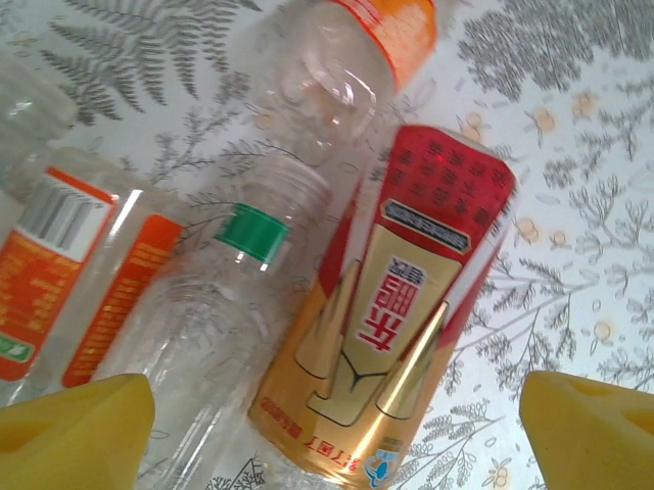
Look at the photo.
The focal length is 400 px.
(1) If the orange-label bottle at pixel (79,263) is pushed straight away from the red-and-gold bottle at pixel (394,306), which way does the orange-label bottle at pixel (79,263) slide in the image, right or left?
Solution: left
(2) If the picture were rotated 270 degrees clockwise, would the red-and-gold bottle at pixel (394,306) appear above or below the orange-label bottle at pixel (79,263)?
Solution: above
